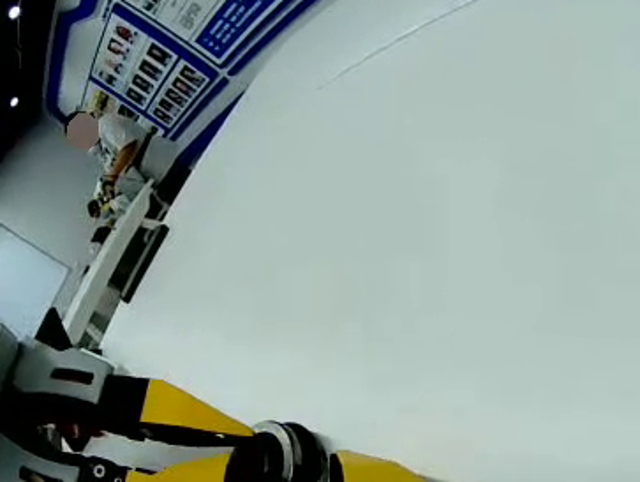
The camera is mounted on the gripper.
Pick the nearer of the point at [459, 210] and the point at [136, 306].
the point at [459, 210]
Relative to the point at [422, 163], how far back does the point at [238, 66] sit? (in cm)
237.6 centimetres
What is the distance between the camera and the point at [66, 237]? (in cm)
366.9 centimetres
The point at [378, 34] is how far from the camera? (in cm)
39.7 centimetres
